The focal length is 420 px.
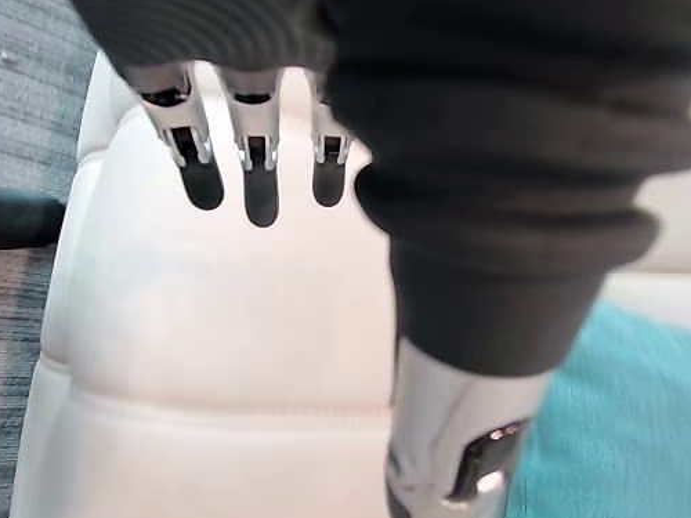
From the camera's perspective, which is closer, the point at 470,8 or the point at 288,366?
the point at 470,8

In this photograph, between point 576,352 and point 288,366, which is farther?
point 576,352

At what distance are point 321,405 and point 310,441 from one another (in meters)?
0.02

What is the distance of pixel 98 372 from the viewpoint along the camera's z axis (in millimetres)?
236

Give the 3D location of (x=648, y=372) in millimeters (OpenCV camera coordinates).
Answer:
(216, 82, 305)

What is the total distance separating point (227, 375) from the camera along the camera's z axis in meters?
0.22

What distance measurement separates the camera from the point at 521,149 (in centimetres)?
4.9

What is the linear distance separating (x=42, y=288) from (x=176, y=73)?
537 mm

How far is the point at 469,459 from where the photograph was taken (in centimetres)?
6.8

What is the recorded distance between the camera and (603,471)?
299mm

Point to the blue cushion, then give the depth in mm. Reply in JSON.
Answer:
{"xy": [648, 478], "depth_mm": 290}

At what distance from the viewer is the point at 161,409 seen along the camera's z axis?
0.713ft

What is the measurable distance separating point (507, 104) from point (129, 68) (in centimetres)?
7.4

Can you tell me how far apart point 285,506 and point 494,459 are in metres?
0.20

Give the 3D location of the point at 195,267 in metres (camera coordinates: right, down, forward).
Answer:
(-0.083, 0.005, 0.228)

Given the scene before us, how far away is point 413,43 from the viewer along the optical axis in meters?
0.05

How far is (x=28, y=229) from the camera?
493 mm

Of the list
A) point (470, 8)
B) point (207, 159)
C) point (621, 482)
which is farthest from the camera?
point (621, 482)
